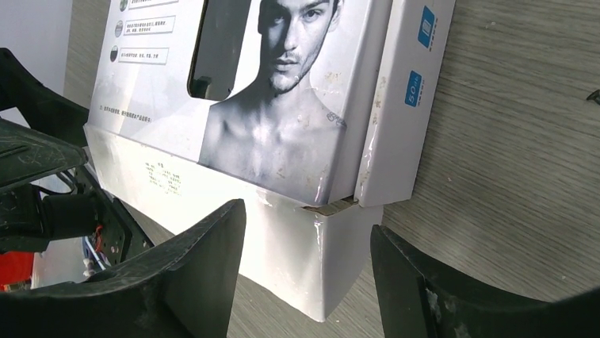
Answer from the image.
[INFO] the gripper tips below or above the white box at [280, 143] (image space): below
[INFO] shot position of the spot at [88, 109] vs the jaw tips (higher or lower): higher
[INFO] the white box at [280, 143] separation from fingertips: 1.6 inches
